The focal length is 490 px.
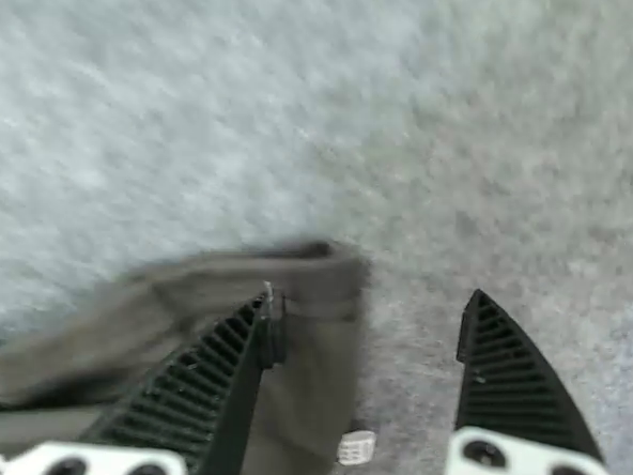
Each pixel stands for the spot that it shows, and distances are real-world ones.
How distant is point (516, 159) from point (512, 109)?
14mm

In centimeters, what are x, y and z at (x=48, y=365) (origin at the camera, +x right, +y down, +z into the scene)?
(-7.4, 3.5, 13.4)

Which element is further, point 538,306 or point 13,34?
point 538,306

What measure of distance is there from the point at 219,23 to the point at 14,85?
2.08 inches

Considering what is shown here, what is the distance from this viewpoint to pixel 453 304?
0.495ft

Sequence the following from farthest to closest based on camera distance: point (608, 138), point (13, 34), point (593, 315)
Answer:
point (593, 315), point (608, 138), point (13, 34)

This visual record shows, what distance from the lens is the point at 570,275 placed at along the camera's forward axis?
0.15 meters

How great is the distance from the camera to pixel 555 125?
13.2 cm

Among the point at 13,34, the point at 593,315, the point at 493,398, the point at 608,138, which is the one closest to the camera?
the point at 493,398

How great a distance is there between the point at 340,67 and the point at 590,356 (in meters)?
0.12

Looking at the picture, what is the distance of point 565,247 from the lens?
146 millimetres

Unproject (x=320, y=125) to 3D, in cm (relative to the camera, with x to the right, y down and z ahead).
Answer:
(0.1, -2.9, 12.7)

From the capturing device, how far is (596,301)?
0.15 m

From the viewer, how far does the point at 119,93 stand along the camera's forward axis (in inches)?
4.72

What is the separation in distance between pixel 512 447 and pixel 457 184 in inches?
3.02

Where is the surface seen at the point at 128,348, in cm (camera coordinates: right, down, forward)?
(-5.2, 3.1, 13.6)

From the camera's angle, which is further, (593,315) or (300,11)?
(593,315)

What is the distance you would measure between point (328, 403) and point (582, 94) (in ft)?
0.38

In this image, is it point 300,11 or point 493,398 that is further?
point 300,11

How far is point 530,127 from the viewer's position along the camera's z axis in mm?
131

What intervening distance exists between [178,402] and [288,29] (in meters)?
0.09

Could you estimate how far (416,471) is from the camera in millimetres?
177

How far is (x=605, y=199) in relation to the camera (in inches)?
5.55
